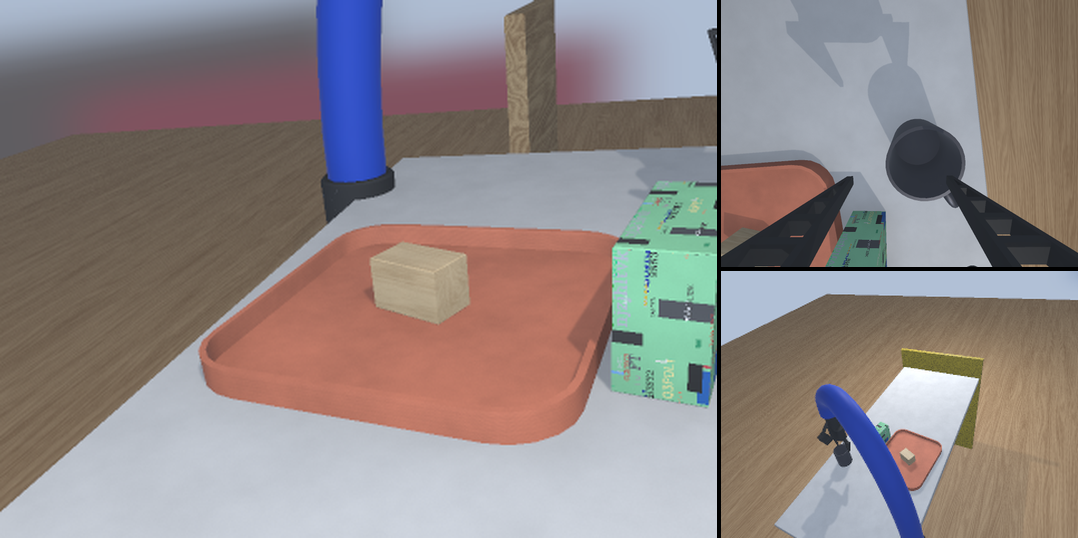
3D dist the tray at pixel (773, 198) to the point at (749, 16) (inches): 9.8
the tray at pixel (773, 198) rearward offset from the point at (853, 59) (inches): 1.3
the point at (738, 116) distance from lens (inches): 8.3
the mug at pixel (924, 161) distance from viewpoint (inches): 8.2
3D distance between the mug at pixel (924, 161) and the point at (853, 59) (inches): 6.5
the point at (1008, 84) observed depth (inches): 33.1
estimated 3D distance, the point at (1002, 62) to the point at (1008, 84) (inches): 4.9
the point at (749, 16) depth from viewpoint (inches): 7.4
